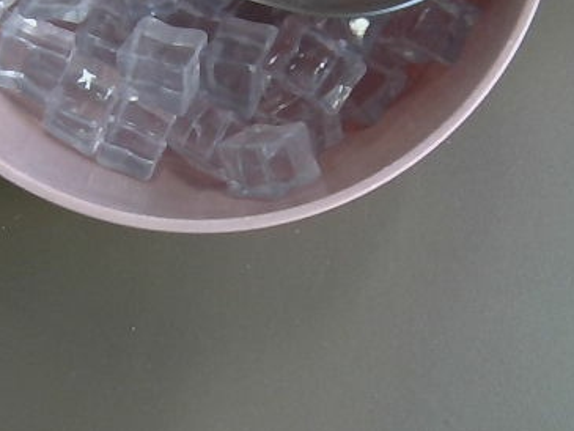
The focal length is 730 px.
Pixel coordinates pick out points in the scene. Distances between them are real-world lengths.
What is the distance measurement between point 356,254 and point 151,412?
0.339 feet

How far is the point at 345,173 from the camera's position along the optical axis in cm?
21.8

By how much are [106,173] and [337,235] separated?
0.10 metres

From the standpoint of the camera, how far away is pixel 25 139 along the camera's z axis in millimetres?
226

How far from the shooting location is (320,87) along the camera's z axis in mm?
238

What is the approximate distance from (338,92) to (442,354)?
0.397ft

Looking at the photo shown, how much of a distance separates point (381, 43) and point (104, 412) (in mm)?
174

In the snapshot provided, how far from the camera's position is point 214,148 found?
23.9 centimetres

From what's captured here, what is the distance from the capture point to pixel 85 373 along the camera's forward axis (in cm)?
28.2

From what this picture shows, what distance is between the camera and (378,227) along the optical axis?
0.30 meters

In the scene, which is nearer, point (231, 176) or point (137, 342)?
point (231, 176)

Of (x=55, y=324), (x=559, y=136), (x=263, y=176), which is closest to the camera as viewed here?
(x=263, y=176)

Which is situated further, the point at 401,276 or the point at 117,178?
the point at 401,276

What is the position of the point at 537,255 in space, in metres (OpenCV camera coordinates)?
(0.101, 0.016, 0.302)

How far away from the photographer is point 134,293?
11.25 inches

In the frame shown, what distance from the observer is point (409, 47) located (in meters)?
0.24

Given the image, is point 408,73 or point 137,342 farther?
point 137,342

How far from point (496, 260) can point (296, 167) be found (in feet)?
0.36

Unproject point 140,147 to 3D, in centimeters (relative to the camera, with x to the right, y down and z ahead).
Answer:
(-5.0, -2.3, 24.5)

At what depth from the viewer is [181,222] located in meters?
0.20

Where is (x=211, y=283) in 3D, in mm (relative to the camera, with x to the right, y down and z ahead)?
(-30, 27, 289)

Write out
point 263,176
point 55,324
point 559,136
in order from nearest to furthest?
point 263,176
point 55,324
point 559,136

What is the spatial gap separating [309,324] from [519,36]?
0.453 ft
